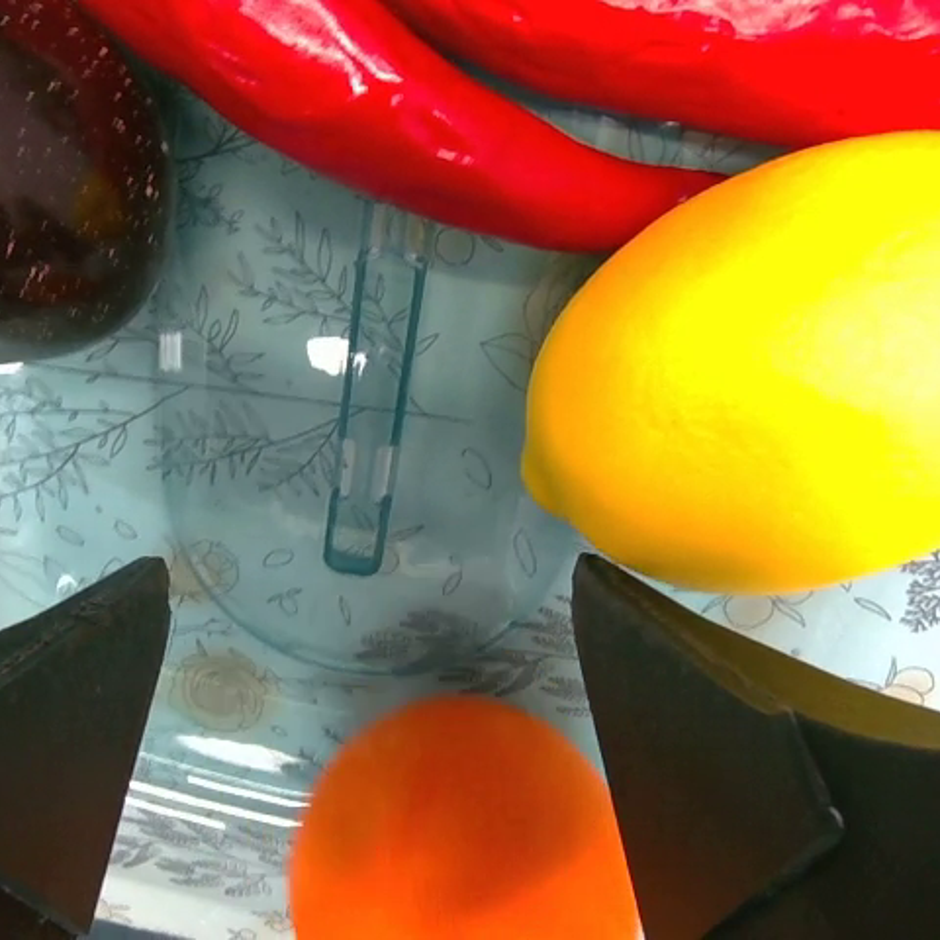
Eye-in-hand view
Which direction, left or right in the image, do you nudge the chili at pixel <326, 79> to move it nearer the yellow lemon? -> right
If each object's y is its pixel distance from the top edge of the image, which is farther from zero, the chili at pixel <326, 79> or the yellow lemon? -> the yellow lemon
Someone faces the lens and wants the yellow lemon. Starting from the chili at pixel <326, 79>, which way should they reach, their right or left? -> left
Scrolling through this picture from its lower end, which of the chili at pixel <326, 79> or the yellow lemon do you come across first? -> the yellow lemon
